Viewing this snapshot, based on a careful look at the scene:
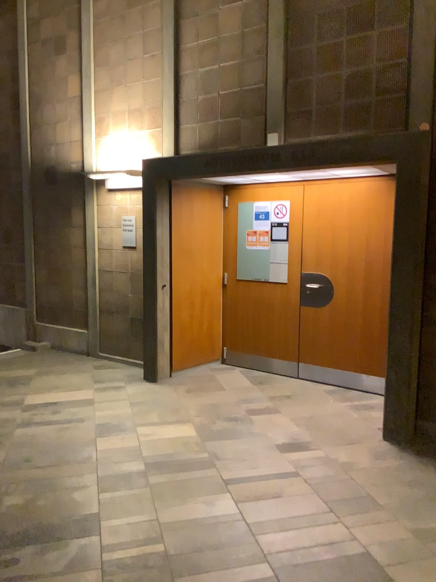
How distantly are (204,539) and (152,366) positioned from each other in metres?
2.68

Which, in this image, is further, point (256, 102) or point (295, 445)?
point (256, 102)

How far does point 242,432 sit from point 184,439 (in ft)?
1.53

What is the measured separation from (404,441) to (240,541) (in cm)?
167

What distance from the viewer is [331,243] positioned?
480 cm

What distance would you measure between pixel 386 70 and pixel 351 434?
9.20 ft

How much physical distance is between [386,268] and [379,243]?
0.79 feet

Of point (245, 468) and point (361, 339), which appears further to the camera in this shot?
point (361, 339)

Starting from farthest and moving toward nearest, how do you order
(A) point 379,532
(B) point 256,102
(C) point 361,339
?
(C) point 361,339, (B) point 256,102, (A) point 379,532

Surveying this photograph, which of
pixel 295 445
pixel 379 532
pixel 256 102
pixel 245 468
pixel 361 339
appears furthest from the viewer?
pixel 361 339

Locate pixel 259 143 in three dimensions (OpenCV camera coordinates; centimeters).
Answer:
(38, -129, 439)

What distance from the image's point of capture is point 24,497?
2.74 m

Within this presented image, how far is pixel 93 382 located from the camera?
480 cm

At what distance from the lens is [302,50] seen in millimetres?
4098

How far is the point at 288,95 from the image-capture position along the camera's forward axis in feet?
13.8

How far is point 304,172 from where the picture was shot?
395 cm

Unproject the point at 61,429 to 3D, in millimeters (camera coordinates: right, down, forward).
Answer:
(-1177, 1095, 3643)

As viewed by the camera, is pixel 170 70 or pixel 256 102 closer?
pixel 256 102

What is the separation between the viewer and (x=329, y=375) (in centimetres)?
491

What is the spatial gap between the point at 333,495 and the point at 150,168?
3400 millimetres

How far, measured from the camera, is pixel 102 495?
276 centimetres

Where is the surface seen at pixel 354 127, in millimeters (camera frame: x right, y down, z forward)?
(1108, -1270, 3895)

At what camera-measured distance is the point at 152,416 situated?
3.94 m
